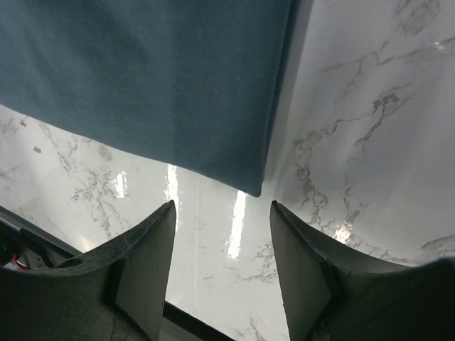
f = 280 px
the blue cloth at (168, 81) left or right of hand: Left.
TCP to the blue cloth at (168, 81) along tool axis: 0.034 m.
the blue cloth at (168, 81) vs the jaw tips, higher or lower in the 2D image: Higher.
